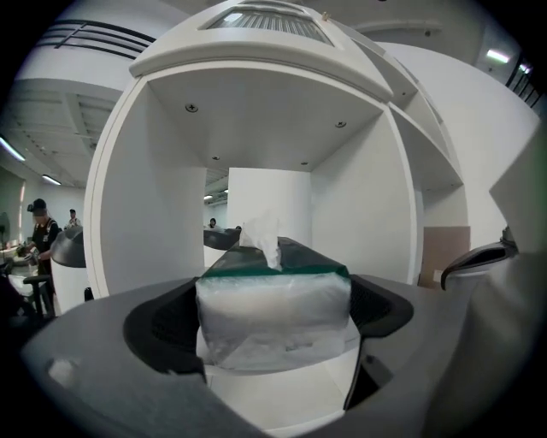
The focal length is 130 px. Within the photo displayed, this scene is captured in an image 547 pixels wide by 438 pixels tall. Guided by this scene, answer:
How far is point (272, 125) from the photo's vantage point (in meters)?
0.151

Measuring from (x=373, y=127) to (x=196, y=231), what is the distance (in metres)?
0.325

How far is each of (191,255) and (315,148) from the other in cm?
28.6

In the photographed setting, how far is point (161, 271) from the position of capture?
112 millimetres

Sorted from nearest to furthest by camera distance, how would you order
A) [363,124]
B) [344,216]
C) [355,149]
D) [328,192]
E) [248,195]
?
[363,124], [355,149], [344,216], [328,192], [248,195]

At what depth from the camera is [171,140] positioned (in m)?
0.122

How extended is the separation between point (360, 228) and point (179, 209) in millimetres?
257

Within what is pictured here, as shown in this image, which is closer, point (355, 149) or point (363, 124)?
point (363, 124)

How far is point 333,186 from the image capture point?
219 millimetres

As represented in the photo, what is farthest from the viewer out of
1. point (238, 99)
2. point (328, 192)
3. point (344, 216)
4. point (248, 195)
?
point (248, 195)

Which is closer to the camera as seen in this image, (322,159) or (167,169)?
(167,169)

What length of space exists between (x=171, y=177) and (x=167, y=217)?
52mm

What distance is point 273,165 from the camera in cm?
28.0

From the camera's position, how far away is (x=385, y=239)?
11.8cm

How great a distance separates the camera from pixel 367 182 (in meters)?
0.142

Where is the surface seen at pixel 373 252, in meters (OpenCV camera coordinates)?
(0.122, 0.045, 0.133)

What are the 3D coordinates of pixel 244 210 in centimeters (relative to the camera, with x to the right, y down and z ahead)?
(-29.0, -5.2, 118.9)

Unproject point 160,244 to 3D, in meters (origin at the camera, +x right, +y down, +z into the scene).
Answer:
(-0.130, 0.032, 0.117)

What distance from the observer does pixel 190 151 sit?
177 millimetres

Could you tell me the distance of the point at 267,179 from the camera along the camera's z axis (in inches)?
41.64

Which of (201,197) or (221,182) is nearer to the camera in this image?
(201,197)

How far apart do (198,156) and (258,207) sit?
888 mm

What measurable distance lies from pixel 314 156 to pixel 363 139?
0.342 ft
